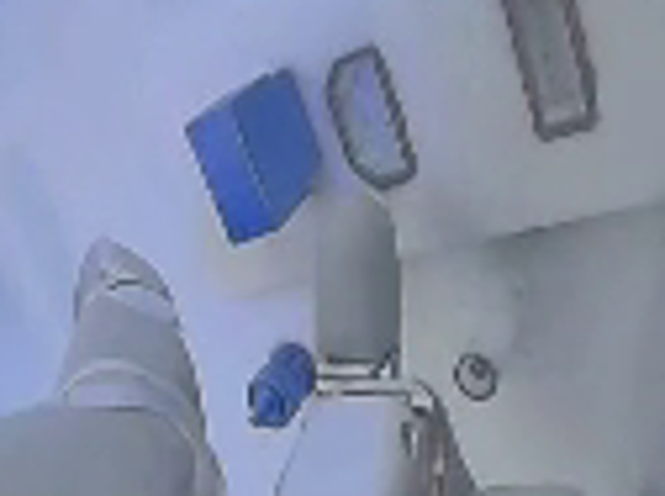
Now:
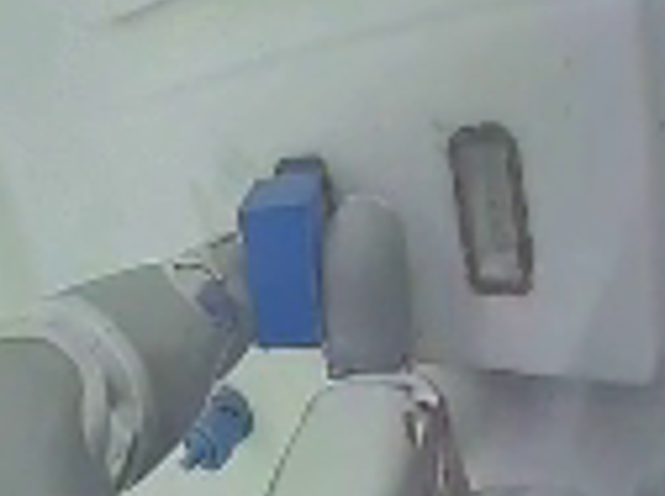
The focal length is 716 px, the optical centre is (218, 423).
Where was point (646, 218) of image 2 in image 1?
out of view
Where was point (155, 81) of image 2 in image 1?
[198, 26]
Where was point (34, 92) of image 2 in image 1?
[70, 75]
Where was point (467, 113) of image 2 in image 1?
out of view
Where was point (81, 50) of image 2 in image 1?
[119, 15]
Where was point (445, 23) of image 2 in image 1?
out of view
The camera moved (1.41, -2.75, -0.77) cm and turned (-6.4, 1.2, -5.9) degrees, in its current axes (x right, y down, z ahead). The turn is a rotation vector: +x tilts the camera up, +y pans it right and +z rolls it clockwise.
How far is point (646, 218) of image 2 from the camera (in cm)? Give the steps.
Same point in image 1: out of view, so can't triangulate
Estimated depth ≈ 9.2 cm
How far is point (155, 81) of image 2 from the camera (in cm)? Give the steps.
Same point in image 1: (198, 26)
Lens distortion: too large to triangulate
Estimated depth ≈ 14.7 cm
